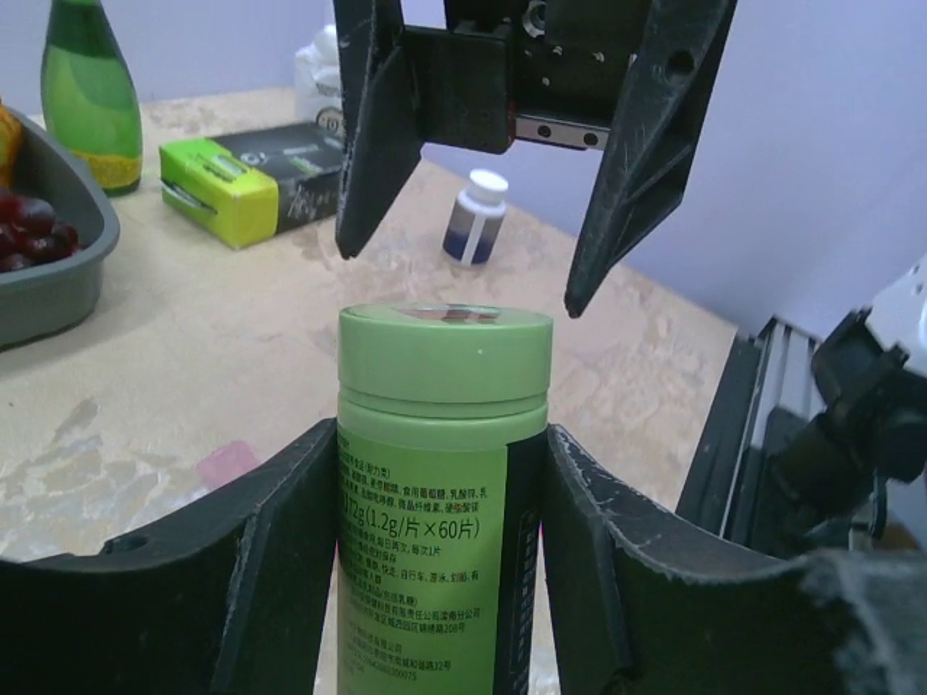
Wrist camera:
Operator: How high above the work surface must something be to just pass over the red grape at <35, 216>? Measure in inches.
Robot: 2.7
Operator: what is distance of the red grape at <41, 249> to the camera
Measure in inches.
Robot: 13.7
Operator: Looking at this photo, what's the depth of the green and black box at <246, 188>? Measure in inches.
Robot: 18.4
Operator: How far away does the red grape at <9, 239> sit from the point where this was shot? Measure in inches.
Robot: 13.2
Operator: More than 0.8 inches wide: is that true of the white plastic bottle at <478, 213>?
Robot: Yep
